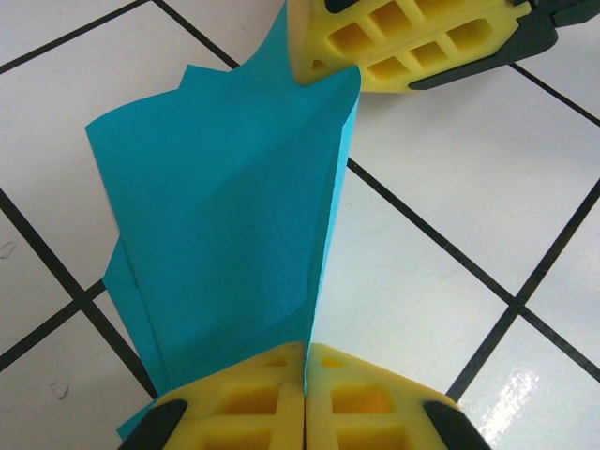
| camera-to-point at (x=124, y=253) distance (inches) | 4.7 |
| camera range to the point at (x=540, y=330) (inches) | 4.9 |
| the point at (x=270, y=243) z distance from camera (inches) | 4.8 |
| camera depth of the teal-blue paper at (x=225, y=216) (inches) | 4.9 |
